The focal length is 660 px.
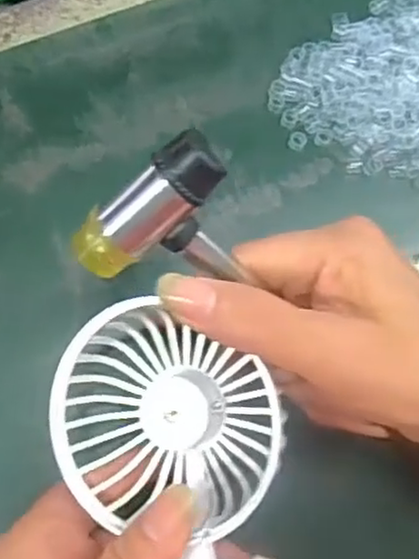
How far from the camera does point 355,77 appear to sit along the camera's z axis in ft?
1.21

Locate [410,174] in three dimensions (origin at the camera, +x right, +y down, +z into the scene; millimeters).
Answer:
(108, -57, 368)

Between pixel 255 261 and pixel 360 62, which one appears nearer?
pixel 255 261

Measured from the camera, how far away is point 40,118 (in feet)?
1.17

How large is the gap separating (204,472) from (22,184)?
179 mm

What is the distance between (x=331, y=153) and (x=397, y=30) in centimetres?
8.1

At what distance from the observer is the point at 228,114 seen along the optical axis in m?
0.37

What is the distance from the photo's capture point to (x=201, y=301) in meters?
0.23

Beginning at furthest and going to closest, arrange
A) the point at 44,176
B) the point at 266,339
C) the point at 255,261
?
the point at 44,176 → the point at 255,261 → the point at 266,339

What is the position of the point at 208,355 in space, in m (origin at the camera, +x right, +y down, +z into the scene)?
(-0.001, 0.031, 0.272)

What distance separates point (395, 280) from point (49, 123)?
213 mm

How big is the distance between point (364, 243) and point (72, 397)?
0.415 ft

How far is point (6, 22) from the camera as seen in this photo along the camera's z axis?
0.37 meters

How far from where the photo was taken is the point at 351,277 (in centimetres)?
23.6

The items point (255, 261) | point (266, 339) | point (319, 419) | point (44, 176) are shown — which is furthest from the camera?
point (44, 176)

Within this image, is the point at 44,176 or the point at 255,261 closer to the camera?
the point at 255,261

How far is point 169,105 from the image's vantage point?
14.49 inches

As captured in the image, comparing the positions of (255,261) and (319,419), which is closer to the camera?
(255,261)

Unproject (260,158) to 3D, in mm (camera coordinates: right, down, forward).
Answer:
(28, -67, 368)

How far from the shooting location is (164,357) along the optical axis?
276 millimetres

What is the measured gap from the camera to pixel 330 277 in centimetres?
23.9

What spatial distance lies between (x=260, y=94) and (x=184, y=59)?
0.157 feet

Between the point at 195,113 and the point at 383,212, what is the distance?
0.12 metres
